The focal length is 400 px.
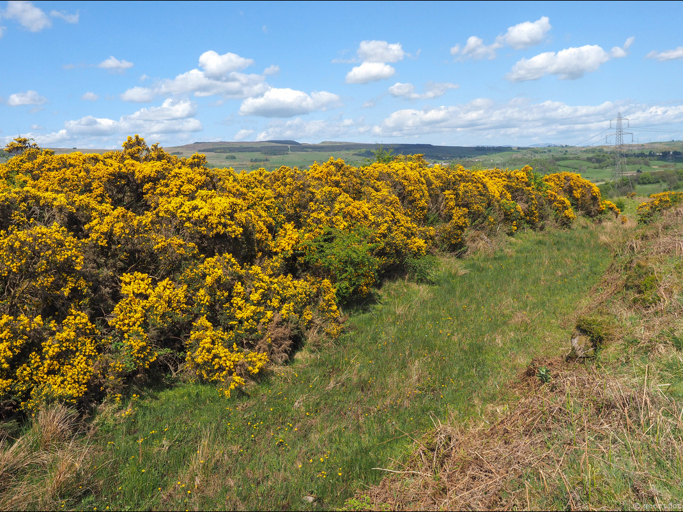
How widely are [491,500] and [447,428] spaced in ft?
4.20

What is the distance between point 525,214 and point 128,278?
56.6 ft

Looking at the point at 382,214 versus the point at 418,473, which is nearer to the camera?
the point at 418,473

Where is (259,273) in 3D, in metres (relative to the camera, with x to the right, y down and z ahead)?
(-1.73, 0.37, 8.46)

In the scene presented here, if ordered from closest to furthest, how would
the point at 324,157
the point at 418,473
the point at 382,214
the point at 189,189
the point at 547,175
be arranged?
the point at 418,473
the point at 189,189
the point at 382,214
the point at 547,175
the point at 324,157

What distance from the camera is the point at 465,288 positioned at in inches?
453

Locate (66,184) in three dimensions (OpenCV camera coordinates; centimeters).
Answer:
(-614, -161, 914)

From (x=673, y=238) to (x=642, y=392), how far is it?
814 centimetres

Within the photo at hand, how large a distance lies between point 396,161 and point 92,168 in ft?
40.3

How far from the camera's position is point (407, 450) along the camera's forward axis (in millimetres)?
5489

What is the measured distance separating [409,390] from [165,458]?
12.5ft

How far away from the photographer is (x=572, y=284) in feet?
38.0

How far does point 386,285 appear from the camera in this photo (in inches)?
456

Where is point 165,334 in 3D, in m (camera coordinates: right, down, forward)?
(-3.16, 1.41, 7.29)

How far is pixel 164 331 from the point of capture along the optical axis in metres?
7.29

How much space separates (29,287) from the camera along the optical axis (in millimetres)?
6270

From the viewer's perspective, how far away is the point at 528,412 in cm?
556

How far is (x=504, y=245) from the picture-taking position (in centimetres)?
1576

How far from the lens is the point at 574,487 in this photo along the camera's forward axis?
4.12m

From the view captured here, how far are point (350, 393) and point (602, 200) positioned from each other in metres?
22.7

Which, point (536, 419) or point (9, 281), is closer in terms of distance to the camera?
point (536, 419)

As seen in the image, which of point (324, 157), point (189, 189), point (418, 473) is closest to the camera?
point (418, 473)

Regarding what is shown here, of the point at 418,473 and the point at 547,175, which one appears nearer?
the point at 418,473
